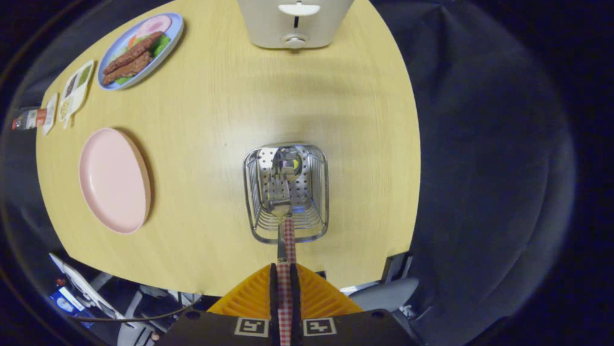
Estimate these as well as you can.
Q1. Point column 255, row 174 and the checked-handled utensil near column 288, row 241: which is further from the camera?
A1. point column 255, row 174

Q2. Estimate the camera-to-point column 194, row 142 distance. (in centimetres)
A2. 24.2

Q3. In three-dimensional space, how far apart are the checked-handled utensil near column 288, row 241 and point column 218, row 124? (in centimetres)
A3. 20.1

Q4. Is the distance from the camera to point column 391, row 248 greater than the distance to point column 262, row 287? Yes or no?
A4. Yes

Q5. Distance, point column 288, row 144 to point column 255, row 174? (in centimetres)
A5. 6.0

